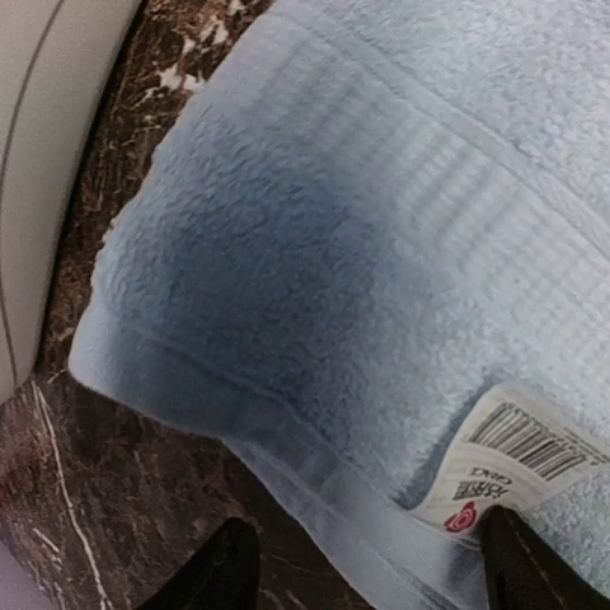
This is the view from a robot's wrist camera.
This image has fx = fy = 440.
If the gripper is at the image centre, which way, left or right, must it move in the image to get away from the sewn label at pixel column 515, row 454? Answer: left
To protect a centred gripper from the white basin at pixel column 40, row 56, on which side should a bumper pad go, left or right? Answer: left
